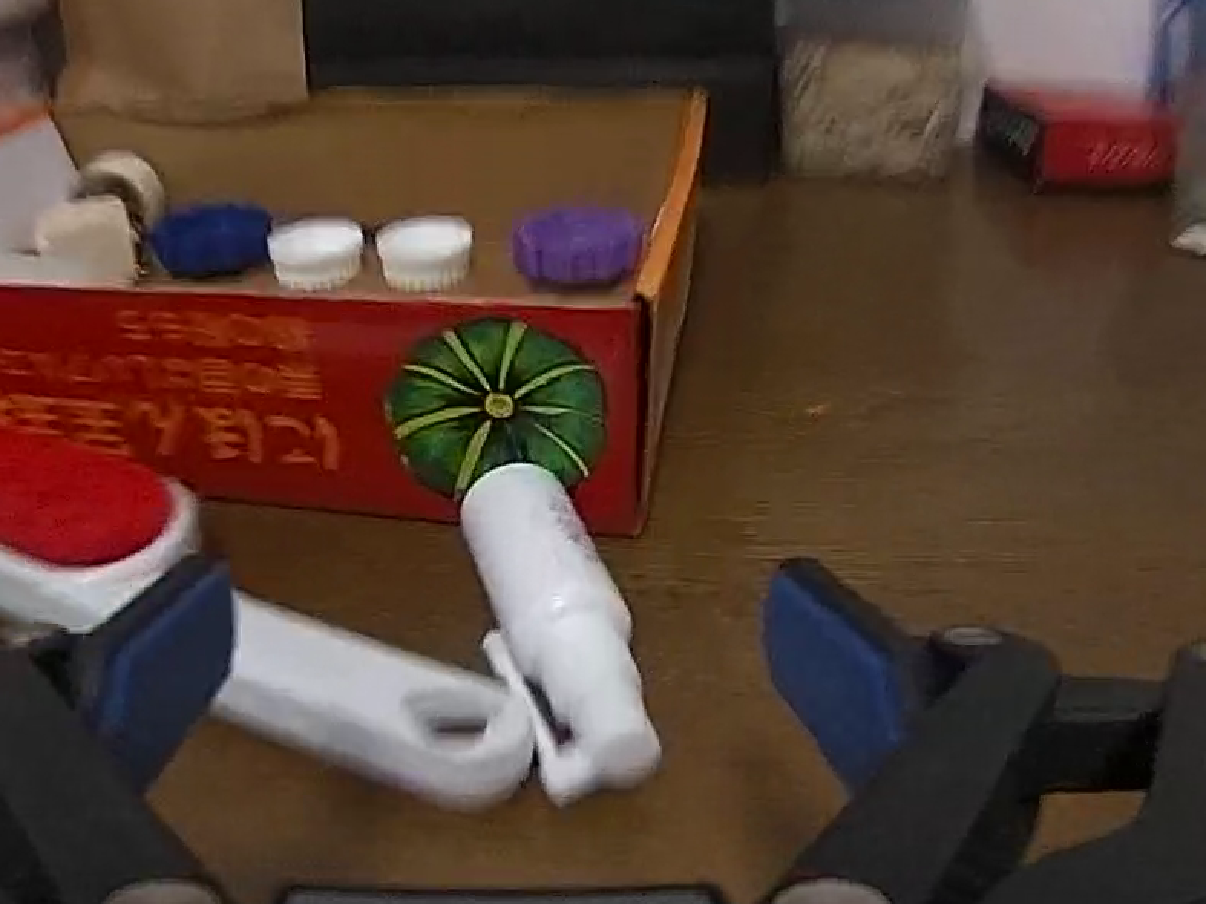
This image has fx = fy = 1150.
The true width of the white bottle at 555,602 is 0.032m.
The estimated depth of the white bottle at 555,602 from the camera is 0.248m.
